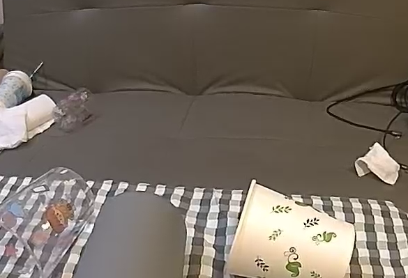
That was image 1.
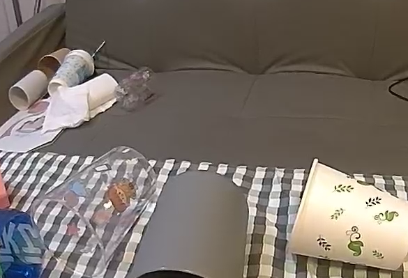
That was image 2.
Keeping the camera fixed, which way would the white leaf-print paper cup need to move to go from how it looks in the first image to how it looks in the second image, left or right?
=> Right.
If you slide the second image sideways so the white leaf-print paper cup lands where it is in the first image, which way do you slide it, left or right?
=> Left.
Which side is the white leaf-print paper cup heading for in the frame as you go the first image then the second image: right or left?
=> Right.
